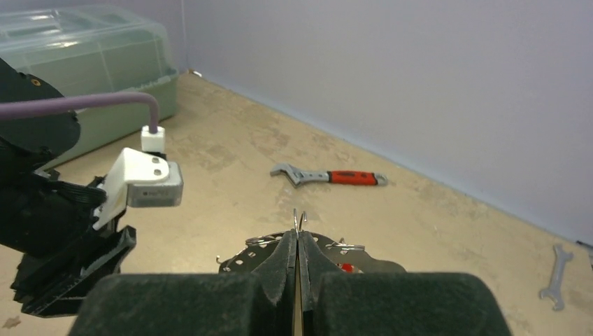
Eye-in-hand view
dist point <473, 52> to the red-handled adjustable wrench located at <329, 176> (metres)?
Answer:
Estimated: 0.362 m.
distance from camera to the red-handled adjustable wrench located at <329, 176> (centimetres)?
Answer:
Approximately 64.4 cm.
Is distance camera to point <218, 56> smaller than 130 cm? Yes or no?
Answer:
yes
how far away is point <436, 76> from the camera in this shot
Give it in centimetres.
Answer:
Point <436, 76> sits about 62.2 cm away.
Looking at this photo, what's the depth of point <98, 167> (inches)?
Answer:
22.9 in from the camera.
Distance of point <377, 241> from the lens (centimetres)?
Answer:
It's 54.7 cm away.
